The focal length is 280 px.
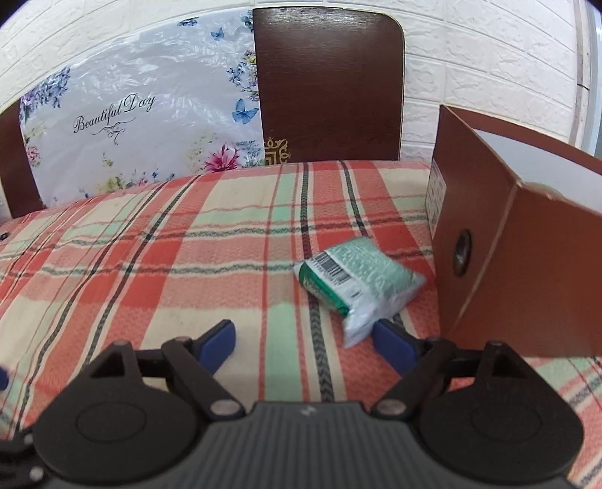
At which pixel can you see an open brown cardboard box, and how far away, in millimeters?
(527,263), 90 millimeters

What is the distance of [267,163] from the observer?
389 millimetres

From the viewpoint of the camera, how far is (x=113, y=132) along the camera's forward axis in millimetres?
324

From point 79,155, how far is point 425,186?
532 mm

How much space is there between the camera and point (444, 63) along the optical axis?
32.3cm

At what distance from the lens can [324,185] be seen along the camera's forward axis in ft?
1.00

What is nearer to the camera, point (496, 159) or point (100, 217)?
point (496, 159)

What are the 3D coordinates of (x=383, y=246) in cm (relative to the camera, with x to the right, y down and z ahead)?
(6.1, -1.1, 22.0)

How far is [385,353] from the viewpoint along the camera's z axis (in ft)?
0.41

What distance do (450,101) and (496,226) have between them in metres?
0.40

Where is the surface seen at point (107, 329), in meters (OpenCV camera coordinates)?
(-0.137, 0.047, 0.151)

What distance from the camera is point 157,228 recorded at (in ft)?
0.82

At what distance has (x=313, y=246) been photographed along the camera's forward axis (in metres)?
0.22

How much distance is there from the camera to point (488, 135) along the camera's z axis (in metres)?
0.20

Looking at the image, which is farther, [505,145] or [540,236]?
[505,145]

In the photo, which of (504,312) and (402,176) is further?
(402,176)

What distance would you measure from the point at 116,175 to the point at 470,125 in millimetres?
490

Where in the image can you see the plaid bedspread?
(169, 263)

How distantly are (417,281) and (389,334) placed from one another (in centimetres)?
5.6
